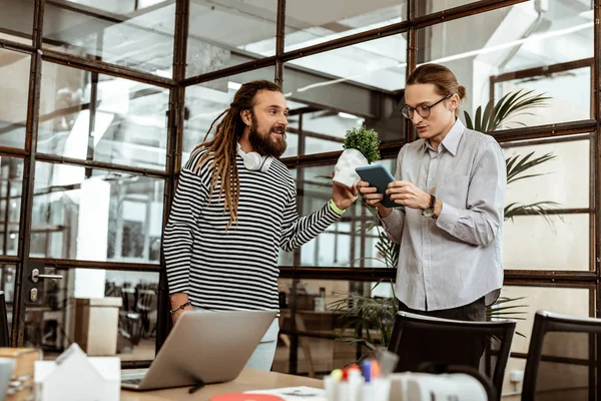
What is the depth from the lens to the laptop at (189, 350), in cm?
159.7
